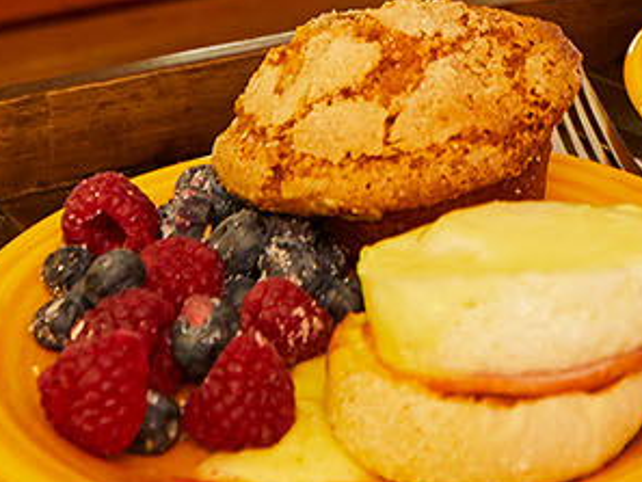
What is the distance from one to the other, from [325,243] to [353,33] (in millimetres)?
116

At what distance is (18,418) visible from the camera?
0.68 m

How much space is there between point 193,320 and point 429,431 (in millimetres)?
106

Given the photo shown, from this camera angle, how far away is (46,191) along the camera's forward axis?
98cm

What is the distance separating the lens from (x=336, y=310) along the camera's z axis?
2.44 feet

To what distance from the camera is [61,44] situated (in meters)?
1.94

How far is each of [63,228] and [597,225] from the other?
22cm

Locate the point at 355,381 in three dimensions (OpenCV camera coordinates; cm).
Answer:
(1, 4, 67)

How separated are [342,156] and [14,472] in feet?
0.70

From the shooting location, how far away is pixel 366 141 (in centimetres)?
79

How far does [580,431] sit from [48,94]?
414 millimetres

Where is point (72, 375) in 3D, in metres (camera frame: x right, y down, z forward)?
(-0.08, 0.04, 0.67)

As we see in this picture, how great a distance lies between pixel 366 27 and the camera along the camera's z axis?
2.81 feet

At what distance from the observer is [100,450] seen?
0.67m

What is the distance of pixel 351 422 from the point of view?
67cm

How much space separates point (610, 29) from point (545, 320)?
0.57 m

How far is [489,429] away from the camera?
63 cm

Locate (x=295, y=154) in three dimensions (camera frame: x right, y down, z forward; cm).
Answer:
(-1, -3, 79)
